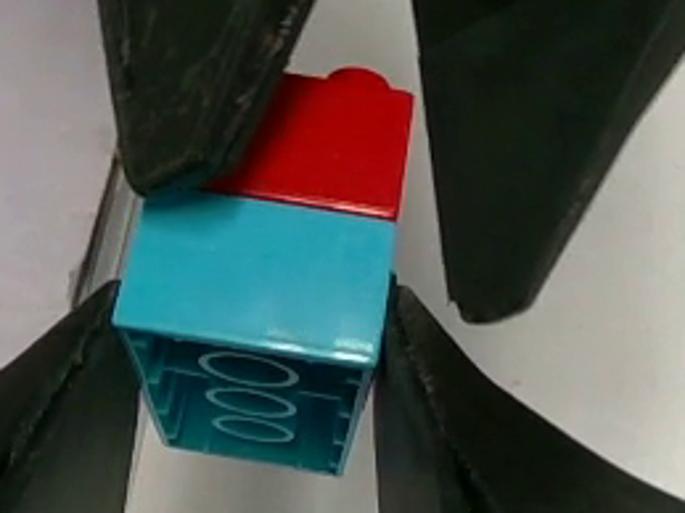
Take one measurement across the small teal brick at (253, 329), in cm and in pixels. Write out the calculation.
Real span ≈ 3.1 cm
Edges: (118, 307), (376, 350)
Span in pixels = √((376 - 118)² + (350 - 307)²) = 262 px
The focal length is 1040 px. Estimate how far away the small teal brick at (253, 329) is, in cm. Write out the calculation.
Depth = focal length × real span / span in pixels = 1040 × 3.1 / 262 = 12.3 cm
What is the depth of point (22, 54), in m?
0.489
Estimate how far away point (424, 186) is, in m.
0.405
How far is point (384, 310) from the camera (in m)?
0.123
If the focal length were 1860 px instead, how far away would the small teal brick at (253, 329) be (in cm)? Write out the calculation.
Depth = focal length × real span / span in pixels = 1860 × 3.1 / 262 = 22.0 cm
